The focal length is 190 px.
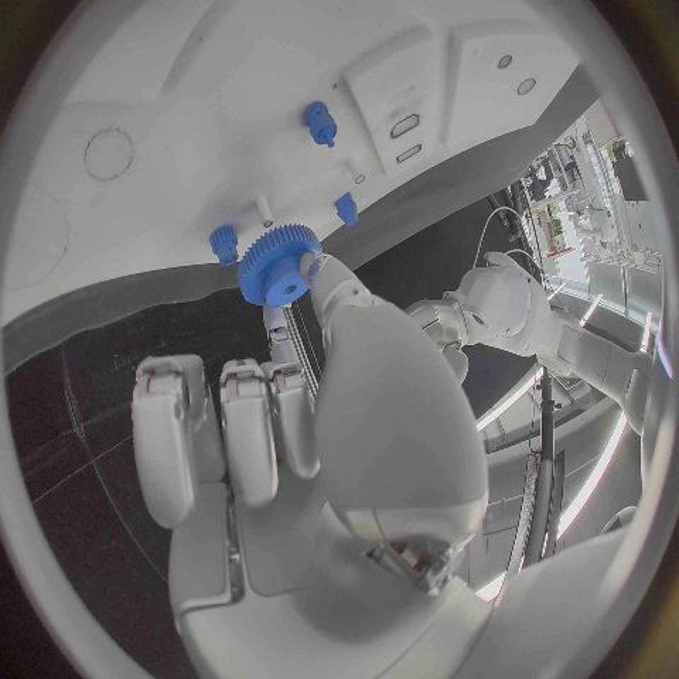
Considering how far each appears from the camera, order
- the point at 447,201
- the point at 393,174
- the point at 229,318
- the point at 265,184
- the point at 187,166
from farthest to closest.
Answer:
the point at 229,318
the point at 447,201
the point at 393,174
the point at 265,184
the point at 187,166

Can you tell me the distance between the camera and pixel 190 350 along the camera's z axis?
20.87 inches

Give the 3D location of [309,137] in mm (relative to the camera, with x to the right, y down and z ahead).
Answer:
(-15, -102, 94)

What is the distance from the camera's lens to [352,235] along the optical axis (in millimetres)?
322

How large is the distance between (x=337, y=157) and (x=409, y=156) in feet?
0.235

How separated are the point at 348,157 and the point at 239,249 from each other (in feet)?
0.409

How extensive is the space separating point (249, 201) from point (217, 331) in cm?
60.8

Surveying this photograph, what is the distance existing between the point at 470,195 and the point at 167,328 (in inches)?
36.03

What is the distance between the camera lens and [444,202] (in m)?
0.347

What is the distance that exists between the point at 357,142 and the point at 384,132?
22 millimetres

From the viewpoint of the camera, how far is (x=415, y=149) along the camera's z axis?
0.128 metres

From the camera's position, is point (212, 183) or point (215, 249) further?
point (215, 249)

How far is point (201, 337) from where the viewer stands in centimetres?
56.7

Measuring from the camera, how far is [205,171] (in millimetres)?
77

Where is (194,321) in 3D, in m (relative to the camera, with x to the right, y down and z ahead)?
(-0.471, -0.048, 0.552)

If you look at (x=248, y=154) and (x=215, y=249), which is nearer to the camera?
(x=248, y=154)

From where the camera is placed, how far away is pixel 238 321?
68.1 cm

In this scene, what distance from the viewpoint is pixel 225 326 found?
2.101 feet

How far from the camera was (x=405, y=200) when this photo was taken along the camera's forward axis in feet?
0.862

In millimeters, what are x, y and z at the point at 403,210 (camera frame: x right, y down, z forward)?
(130, -189, 304)

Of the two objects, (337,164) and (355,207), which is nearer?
(337,164)

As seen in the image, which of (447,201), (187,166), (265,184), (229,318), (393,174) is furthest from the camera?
(229,318)
